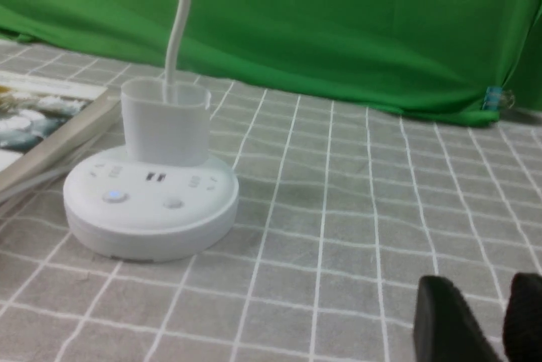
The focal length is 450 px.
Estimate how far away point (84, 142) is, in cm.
44.9
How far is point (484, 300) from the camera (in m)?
0.371
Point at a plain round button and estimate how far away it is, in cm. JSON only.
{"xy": [172, 202], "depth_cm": 35.4}
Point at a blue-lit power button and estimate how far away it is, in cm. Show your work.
Location: (115, 196)
Edges: (103, 197), (127, 197)
Size in pixels = 127 - 103 = 24 px
Real size: about 1.7 cm
Depth = focal length * real size / size in pixels = 450 * 1.7 / 24 = 31.9 cm
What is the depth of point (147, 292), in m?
0.320
